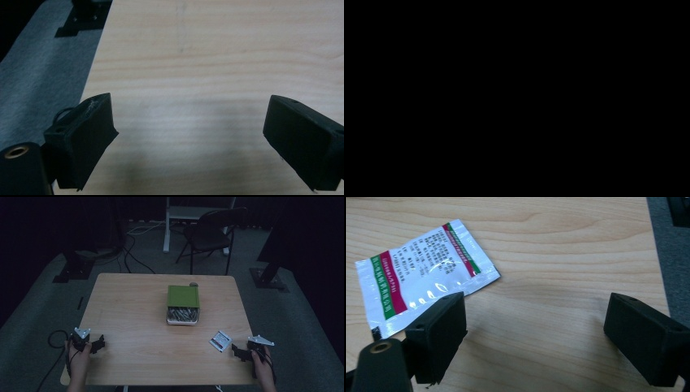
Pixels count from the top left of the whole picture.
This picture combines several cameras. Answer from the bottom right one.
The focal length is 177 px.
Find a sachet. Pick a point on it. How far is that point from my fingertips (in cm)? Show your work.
Where the fingertips would meet: at (531, 304), depth ≈ 11.2 cm
Sachet: at (422, 270), depth ≈ 12.0 cm
Forward = object depth - fingertip depth = 12.0 - 11.2 = 0.8 cm
Right of the fingertips ≈ -7.4 cm
Down from the fingertips ≈ -2.3 cm
Straight-line distance = sqrt(forward^2 + right^2 + down^2) = sqrt(0.8^2 + (-7.4)^2 + (-2.3)^2) = 7.8 cm
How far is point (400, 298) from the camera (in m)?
0.11
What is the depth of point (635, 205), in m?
0.15
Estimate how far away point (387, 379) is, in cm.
4.5
